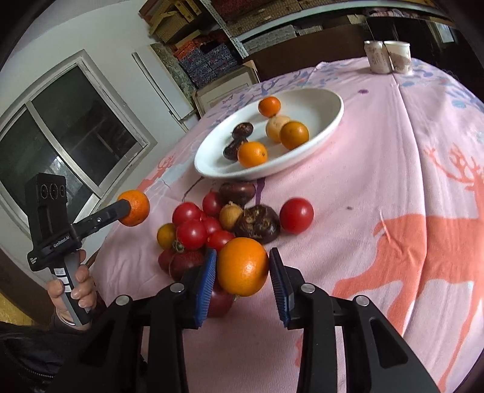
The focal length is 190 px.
Next: the large orange at (242, 261) or the white plate, which is closer to the camera? Reply in plain English.
Answer: It looks like the large orange is nearer.
Edge to edge, how wide is the tomato at (296, 214)? Reply in plain English.
Answer: The tomato at (296, 214): about 2.8 cm.
